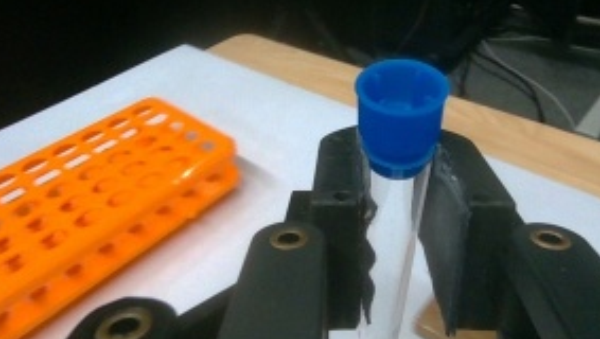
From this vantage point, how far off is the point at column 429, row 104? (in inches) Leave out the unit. 2.7
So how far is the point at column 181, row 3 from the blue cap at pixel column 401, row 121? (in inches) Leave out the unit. 55.6
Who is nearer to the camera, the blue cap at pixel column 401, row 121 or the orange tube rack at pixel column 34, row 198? blue cap
